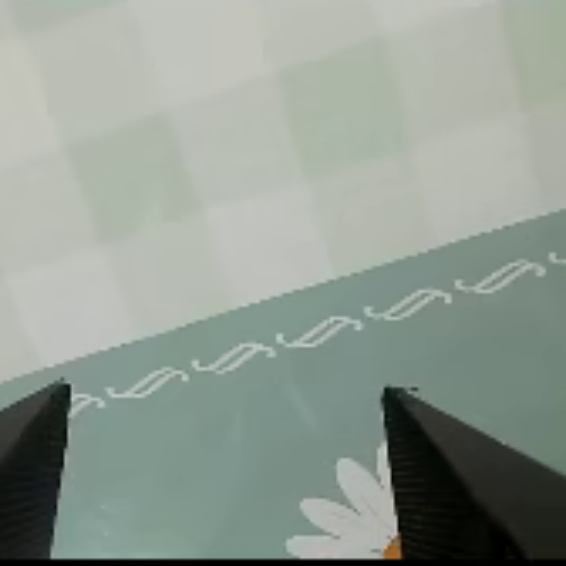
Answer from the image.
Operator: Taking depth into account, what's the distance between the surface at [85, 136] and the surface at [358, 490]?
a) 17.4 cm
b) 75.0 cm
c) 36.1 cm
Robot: a
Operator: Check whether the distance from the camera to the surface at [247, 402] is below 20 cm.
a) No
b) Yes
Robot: a
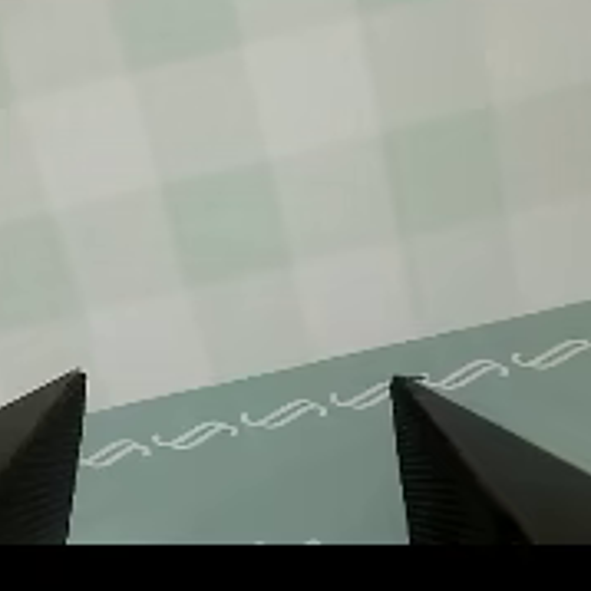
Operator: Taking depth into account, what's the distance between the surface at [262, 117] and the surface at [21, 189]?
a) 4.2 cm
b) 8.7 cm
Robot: b
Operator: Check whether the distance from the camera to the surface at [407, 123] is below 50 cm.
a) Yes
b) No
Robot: a
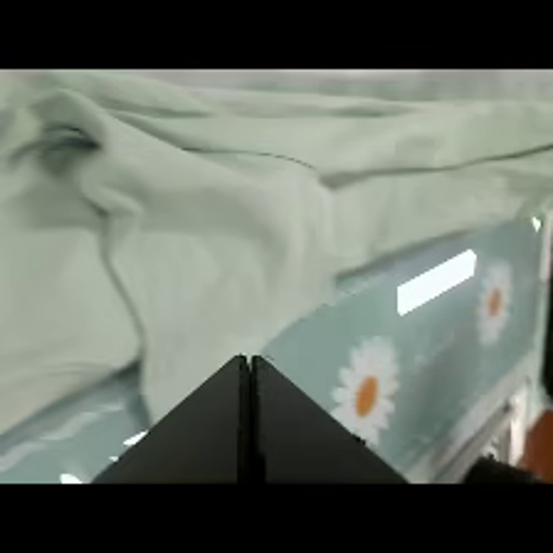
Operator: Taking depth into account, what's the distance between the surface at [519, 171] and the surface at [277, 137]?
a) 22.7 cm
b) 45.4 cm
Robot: b
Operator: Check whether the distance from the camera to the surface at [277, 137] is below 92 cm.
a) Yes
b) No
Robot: a
